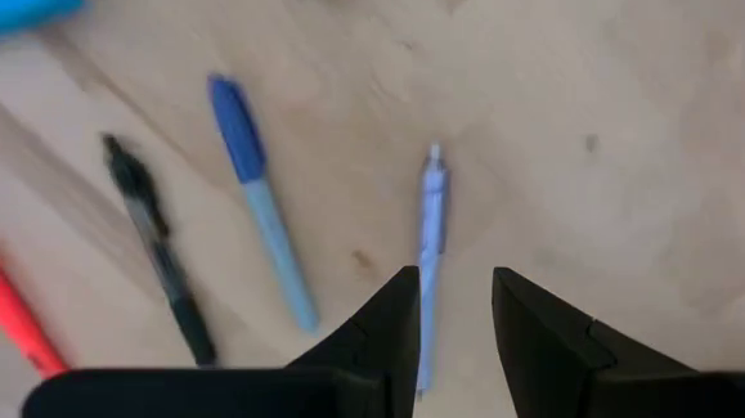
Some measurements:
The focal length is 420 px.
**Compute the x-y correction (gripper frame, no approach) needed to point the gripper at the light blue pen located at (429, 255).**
left by 0.3 centimeters and down by 4.4 centimeters

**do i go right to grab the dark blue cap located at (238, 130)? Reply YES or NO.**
NO

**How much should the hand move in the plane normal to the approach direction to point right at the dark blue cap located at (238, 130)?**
left by 9.4 centimeters and up by 2.2 centimeters

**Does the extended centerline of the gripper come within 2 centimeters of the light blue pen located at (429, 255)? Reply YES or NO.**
NO

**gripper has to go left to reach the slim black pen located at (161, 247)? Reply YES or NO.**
YES

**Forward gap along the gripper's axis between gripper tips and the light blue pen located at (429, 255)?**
~10.2 centimeters

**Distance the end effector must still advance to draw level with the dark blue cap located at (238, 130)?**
~10.3 centimeters

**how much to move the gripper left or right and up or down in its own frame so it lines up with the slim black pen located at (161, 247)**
left by 14.4 centimeters and down by 3.9 centimeters

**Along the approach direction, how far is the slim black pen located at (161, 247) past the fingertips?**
~10.1 centimeters

